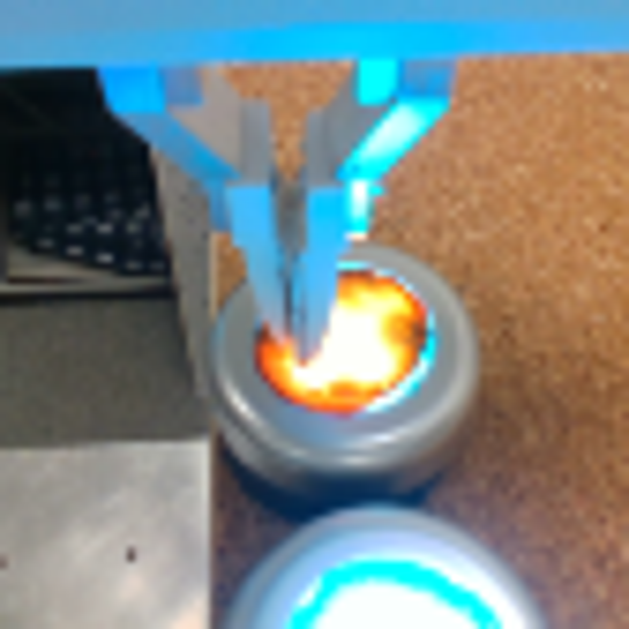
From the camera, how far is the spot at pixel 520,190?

Approximately 270mm.

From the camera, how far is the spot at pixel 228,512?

Approximately 204mm.

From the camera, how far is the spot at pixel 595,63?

Approximately 306mm.

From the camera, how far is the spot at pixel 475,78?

Approximately 300mm.

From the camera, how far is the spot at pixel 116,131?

Approximately 1502mm.

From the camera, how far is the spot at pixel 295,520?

Approximately 200mm.

